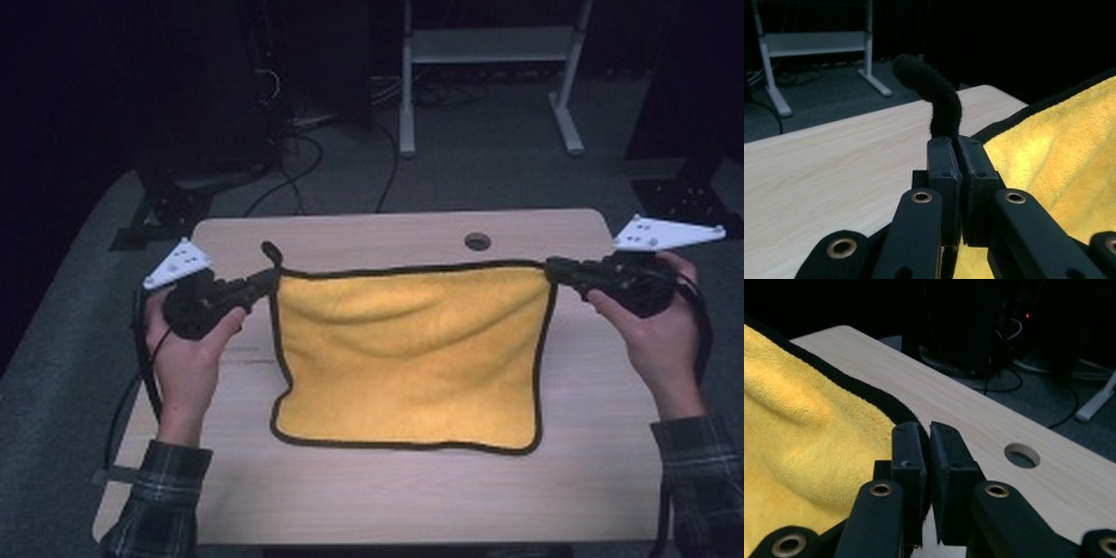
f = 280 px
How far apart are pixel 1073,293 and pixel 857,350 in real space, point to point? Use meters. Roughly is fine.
1.42m
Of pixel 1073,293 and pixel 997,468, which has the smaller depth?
pixel 997,468
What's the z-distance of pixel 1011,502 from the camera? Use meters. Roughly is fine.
0.07m
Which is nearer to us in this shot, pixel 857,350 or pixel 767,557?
pixel 767,557
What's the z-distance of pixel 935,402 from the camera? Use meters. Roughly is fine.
0.49m
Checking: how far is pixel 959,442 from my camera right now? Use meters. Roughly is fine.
0.09m
